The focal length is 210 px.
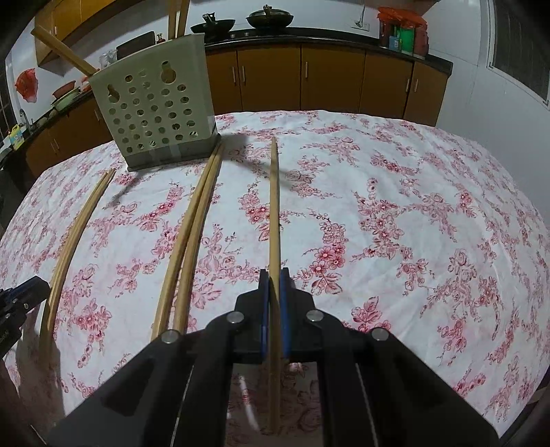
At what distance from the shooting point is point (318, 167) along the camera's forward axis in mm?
214

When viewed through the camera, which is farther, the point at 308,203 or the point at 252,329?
the point at 308,203

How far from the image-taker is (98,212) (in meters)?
0.185

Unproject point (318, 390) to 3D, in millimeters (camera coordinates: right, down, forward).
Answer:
(24, 91, 87)

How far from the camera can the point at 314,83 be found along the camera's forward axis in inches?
43.64

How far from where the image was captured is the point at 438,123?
119.9 centimetres

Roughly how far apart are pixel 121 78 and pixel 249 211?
0.198m

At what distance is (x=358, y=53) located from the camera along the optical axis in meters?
0.916

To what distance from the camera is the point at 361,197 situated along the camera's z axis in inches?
7.17

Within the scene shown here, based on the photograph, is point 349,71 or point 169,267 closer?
point 169,267

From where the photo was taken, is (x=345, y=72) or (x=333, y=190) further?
(x=345, y=72)

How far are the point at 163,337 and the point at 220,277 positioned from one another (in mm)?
76

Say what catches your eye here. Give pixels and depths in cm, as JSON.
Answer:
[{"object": "single chopstick", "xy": [273, 206], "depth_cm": 17.5}]

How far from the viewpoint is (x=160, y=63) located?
0.443ft

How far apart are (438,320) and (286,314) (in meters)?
0.116

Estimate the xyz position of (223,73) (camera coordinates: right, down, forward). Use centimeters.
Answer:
(-30.6, -92.9, 102.9)

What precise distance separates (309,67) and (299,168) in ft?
4.044

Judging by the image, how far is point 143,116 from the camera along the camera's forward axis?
17.8 cm
